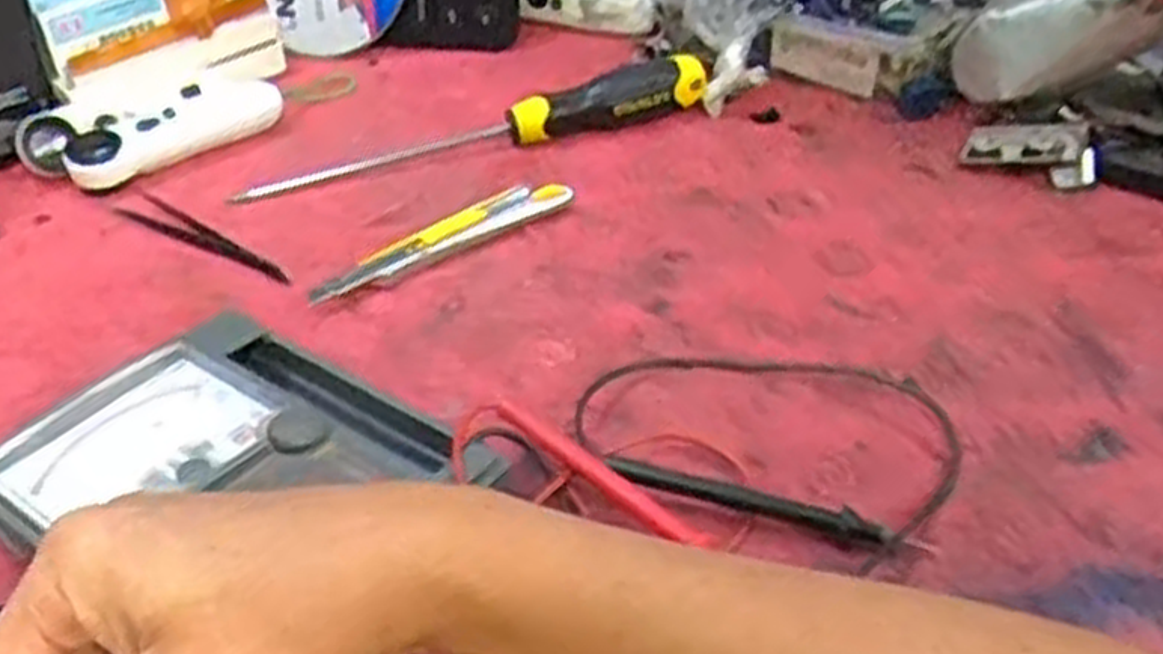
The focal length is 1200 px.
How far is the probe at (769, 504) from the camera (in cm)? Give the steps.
Opposite edges: (608, 459), (901, 544)
Actual span across the line of sight ≈ 10.5 cm
Span in the image = sqrt((901 - 608)^2 + (544 - 459)^2) = 305 px
Distance from the camera = focal length * actual span / span in the image = 1200 * 10.5 / 305 = 41.3 cm
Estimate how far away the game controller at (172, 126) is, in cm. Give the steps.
Opposite edges: (64, 170), (277, 86)
Actual span across the line of sight ≈ 12.1 cm
Span in the image = sqrt((277 - 64)^2 + (170 - 86)^2) = 229 px
Distance from the camera = focal length * actual span / span in the image = 1200 * 12.1 / 229 = 63.4 cm
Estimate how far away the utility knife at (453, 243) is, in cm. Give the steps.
Opposite edges: (309, 296), (568, 186)
Actual span across the line of sight ≈ 12.9 cm
Span in the image = sqrt((568 - 309)^2 + (296 - 186)^2) = 281 px
Distance from the camera = focal length * actual span / span in the image = 1200 * 12.9 / 281 = 55.1 cm
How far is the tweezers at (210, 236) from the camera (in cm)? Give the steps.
Opposite edges: (115, 205), (291, 282)
Actual span across the line of sight ≈ 9.2 cm
Span in the image = sqrt((291 - 115)^2 + (282 - 205)^2) = 192 px
Distance from the camera = focal length * actual span / span in the image = 1200 * 9.2 / 192 = 57.5 cm
